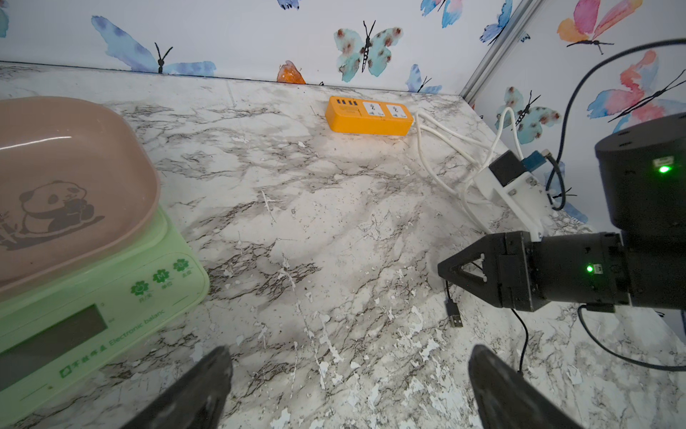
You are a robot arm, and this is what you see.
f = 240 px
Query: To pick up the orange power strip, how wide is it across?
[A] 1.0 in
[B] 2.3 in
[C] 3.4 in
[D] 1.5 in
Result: B
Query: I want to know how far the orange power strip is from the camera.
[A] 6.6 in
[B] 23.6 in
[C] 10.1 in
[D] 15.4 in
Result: D
